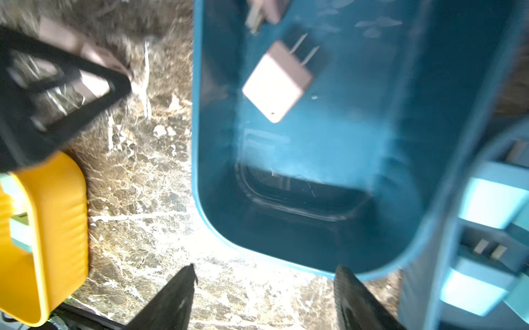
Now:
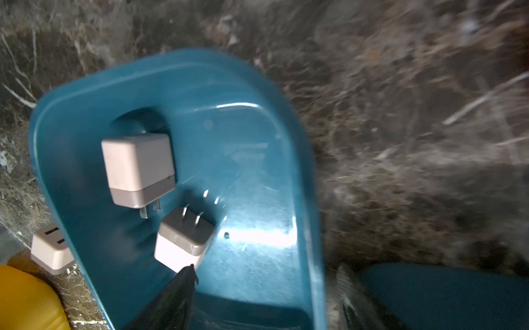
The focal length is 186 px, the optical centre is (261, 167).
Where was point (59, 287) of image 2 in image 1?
[90, 169]
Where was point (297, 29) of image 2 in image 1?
out of view
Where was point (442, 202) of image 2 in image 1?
out of view
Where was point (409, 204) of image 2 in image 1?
out of view
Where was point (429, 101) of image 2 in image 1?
out of view
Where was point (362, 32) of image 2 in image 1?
out of view
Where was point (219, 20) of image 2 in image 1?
out of view
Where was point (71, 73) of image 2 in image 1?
out of view
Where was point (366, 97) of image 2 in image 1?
out of view
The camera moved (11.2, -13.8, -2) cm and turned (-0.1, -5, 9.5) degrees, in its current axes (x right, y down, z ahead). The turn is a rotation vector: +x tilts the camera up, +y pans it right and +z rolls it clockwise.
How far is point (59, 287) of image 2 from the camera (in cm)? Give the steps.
Same point in image 1: (90, 169)
Lens distortion: small, but non-square pixels can throw off triangulation
Depth ~ 29.4 cm
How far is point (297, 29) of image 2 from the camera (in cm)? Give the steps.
Same point in image 1: out of view, so can't triangulate
Depth ~ 11.5 cm
